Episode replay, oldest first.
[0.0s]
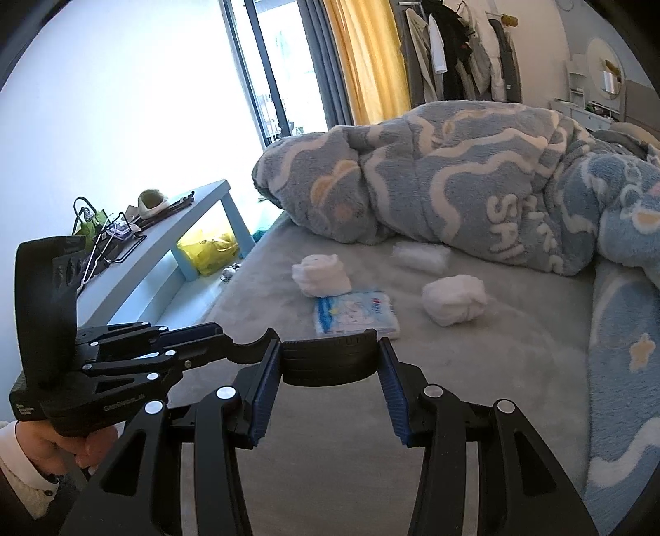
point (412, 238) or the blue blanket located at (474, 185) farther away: point (412, 238)
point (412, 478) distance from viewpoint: 12.0 centimeters
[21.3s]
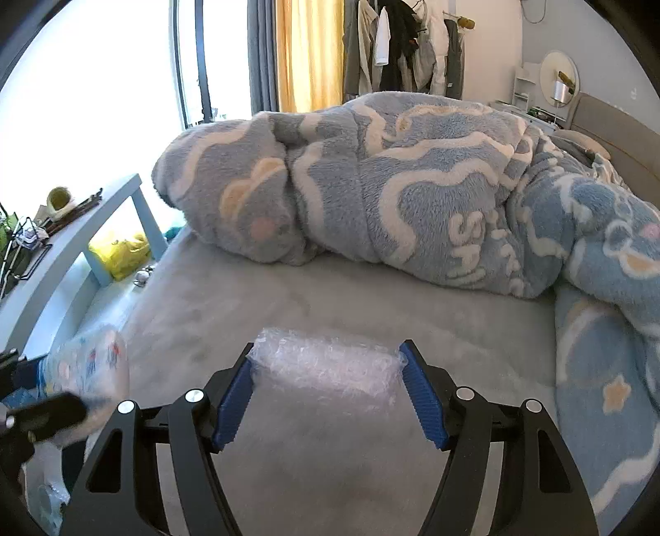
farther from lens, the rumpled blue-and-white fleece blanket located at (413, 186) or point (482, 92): point (482, 92)
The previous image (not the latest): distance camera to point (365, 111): 154.3 centimeters
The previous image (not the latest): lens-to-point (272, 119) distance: 199.6 centimeters
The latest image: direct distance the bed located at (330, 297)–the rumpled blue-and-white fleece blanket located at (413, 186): 13.3 centimeters
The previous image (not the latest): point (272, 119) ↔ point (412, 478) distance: 254.2 centimeters
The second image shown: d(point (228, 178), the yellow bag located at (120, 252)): 107.5 centimeters
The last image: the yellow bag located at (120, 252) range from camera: 84.9 centimeters
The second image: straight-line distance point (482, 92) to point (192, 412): 249.8 centimeters
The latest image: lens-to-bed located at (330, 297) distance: 24.5 centimeters
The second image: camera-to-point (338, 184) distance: 22.3 centimeters
